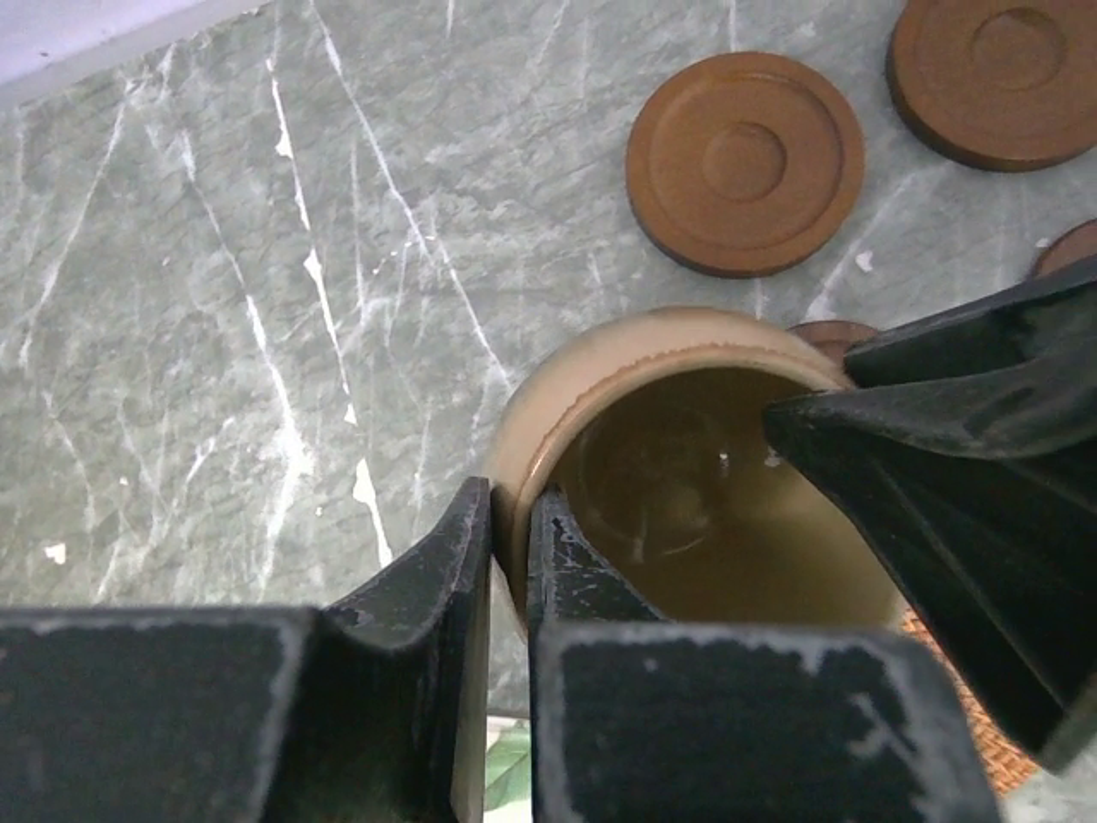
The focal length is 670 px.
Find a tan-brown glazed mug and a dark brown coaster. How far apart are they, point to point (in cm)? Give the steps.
Tan-brown glazed mug: pixel (638, 419), depth ≈ 19.9 cm
Dark brown coaster: pixel (744, 163), depth ≈ 31.7 cm
Gap across the image ≈ 13.8 cm
Depth gap = 31.7 - 19.9 = 11.8 cm
Straight-line distance = √(gap across the image² + depth gap²) = √(13.8² + 11.8²) = 18.2 cm
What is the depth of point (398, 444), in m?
0.34
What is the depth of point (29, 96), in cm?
39.9
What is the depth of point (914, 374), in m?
0.14
